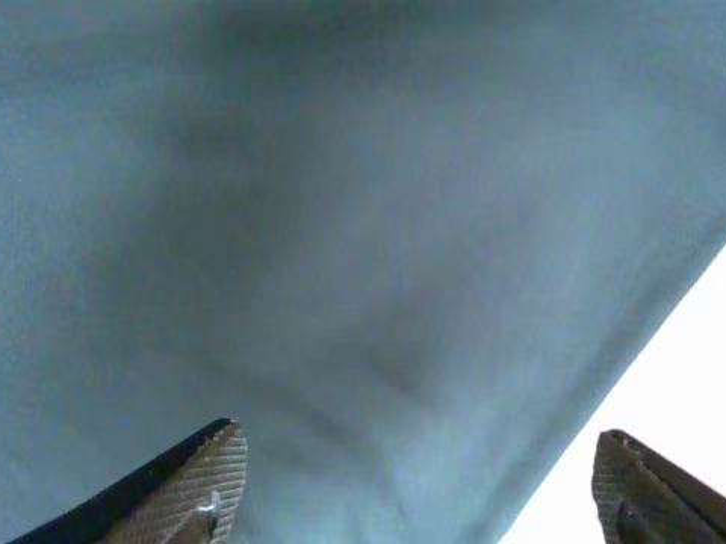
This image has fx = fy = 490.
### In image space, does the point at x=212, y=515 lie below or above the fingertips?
below

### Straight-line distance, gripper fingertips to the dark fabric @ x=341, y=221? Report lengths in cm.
around 8.7 centimetres

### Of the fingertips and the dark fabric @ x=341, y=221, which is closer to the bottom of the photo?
the fingertips

